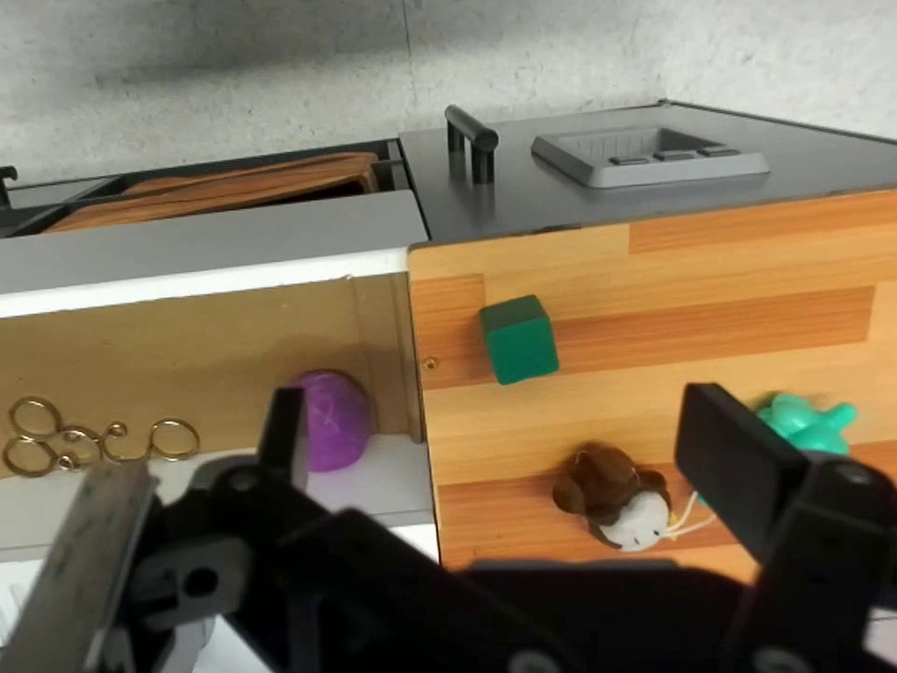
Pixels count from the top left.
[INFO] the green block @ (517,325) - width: 31 millimeters.
